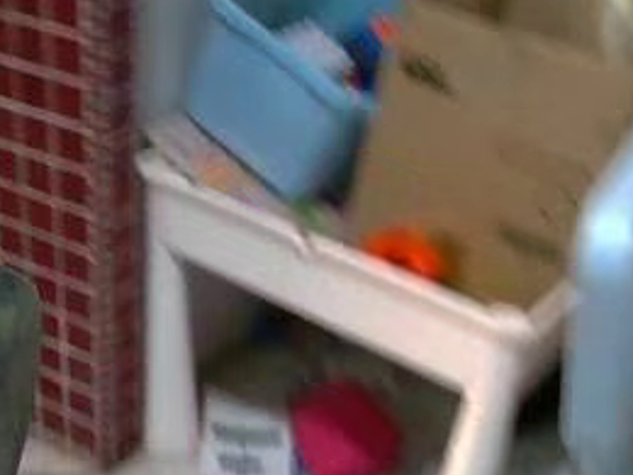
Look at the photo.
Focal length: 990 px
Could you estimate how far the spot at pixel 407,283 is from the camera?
36.6 inches

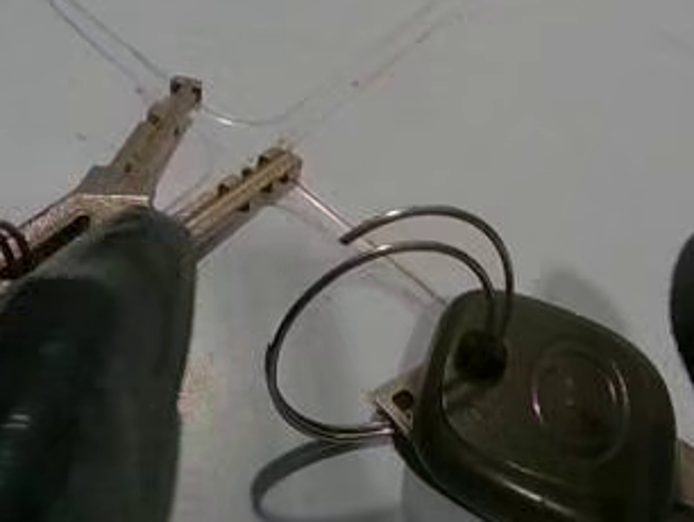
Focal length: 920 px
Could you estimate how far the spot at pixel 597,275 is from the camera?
5.6 inches

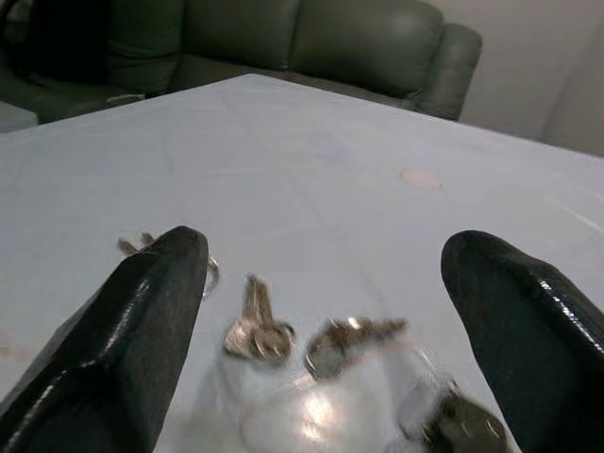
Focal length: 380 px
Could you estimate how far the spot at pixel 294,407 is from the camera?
6.9 inches

